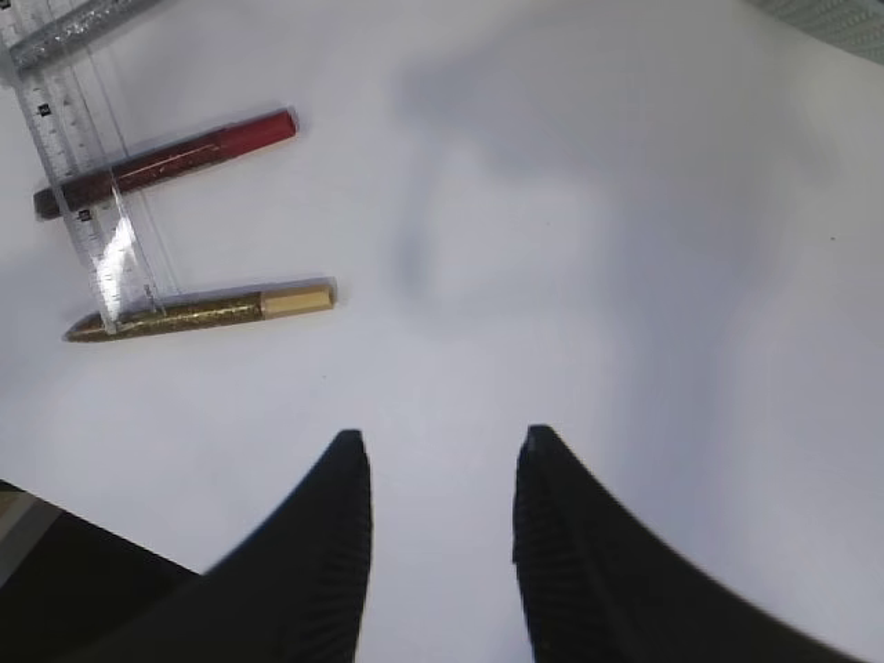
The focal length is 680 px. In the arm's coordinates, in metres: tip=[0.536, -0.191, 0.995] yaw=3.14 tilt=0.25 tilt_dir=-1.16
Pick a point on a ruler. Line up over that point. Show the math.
Ruler: at (62, 97)
Spot straight below the gripper: (473, 273)
Gap right in the picture ≈ -0.191 m
Gap up in the picture ≈ 0.081 m
Picture right, in the arm's axes = (cos(yaw), sin(yaw)) = (cos(3.14), sin(3.14)) = (-1.000, 0.002)
Picture up, in the arm's axes = (-sin(yaw), cos(yaw)) = (-0.002, -1.000)
Move = gap right × picture right + gap up × picture up = -0.191 × (-1.000, 0.002) + 0.081 × (-0.002, -1.000) = (0.191, -0.081) m
New position = tip + move = (0.536, -0.191) + (0.191, -0.081) = (0.727, -0.272) m
Length of the move = √(0.191² + (-0.081)²) = 0.207 m
Already lined up (within 0.02 m)? 0.207 ≥ 0.02, so no
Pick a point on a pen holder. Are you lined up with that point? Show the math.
Pen holder: at (846, 24)
Spot straight below the gripper: (473, 273)
Gap right in the picture ≈ 0.136 m
Gap up in the picture ≈ 0.099 m
Picture right, in the arm's axes = (cos(yaw), sin(yaw)) = (cos(3.14), sin(3.14)) = (-1.000, 0.002)
Picture up, in the arm's axes = (-sin(yaw), cos(yaw)) = (-0.002, -1.000)
Move = gap right × picture right + gap up × picture up = 0.136 × (-1.000, 0.002) + 0.099 × (-0.002, -1.000) = (-0.136, -0.099) m
New position = tip + move = (0.536, -0.191) + (-0.136, -0.099) = (0.400, -0.290) m
Length of the move = √((-0.136)² + (-0.099)²) = 0.168 m
Lined up (within 0.02 m)? 0.168 ≥ 0.02, so no
